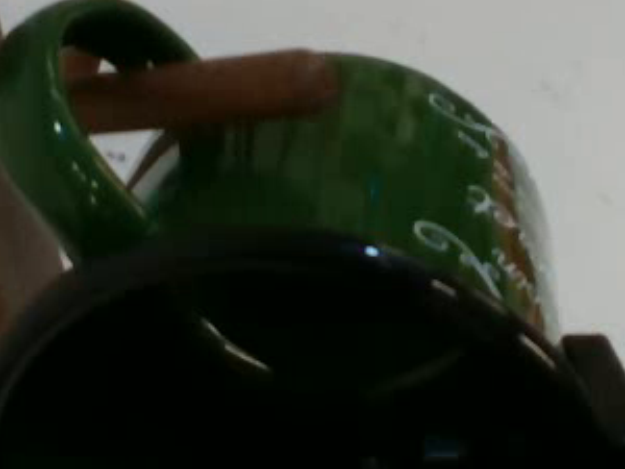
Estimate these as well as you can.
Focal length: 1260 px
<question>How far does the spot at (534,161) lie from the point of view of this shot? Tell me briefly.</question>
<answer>Looks like 53.5cm.</answer>
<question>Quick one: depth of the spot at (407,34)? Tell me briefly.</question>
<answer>Roughly 56.7cm.</answer>
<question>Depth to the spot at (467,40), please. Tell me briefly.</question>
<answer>Depth: 56.6cm.</answer>
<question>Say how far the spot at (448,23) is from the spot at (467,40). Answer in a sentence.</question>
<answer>I get 1.2cm.</answer>
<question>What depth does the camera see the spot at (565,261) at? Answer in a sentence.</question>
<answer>Its depth is about 51.1cm.</answer>
